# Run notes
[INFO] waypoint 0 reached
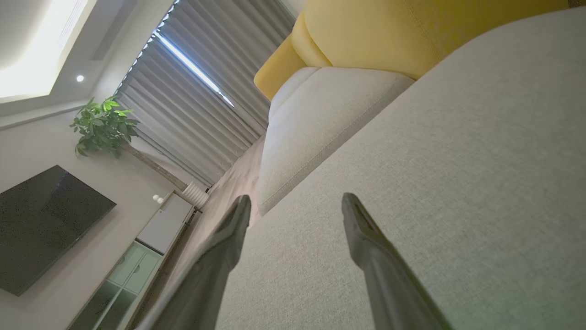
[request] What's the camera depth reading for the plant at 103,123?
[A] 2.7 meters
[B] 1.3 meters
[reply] A
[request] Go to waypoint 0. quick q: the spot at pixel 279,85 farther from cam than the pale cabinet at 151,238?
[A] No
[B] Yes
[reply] B
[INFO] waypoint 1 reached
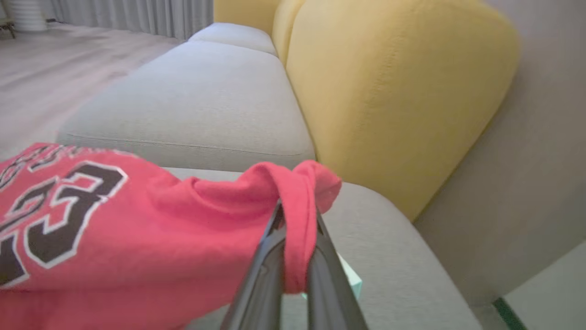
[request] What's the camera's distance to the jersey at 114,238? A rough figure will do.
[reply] 0.1 meters
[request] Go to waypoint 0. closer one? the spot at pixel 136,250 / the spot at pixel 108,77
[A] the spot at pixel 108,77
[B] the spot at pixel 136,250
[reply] B
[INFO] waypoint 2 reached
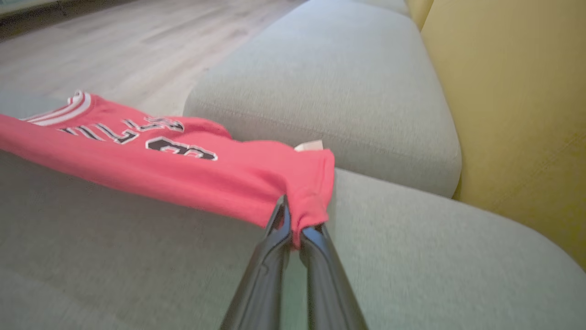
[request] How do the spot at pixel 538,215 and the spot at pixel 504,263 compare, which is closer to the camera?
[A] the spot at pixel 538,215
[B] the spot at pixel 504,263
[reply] B
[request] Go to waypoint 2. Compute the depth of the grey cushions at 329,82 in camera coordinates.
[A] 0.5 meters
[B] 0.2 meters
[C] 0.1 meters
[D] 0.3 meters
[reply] A
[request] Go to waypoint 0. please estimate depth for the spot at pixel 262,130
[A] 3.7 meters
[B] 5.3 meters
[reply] A
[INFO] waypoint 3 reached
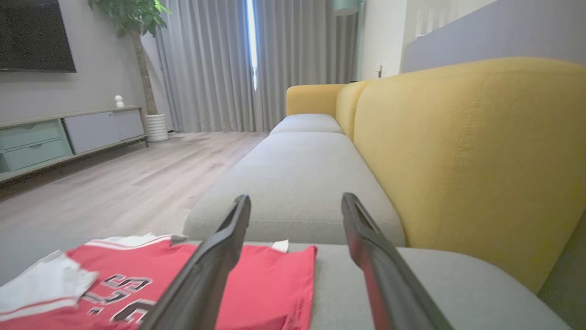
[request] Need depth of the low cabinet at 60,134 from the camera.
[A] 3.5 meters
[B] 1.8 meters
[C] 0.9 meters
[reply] B
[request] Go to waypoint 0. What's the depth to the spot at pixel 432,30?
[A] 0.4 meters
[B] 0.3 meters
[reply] A
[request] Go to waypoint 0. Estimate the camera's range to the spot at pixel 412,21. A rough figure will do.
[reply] 0.4 meters
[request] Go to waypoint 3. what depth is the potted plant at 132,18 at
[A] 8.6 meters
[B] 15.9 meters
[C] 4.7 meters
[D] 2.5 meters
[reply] D
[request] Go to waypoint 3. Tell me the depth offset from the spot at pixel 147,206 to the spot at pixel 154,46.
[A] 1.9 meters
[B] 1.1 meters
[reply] A
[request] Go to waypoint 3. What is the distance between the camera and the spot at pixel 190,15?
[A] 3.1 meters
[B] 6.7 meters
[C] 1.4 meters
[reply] A
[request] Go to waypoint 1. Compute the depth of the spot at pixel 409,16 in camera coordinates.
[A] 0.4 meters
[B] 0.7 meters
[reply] A
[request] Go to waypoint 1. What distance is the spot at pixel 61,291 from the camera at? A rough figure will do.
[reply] 0.1 meters
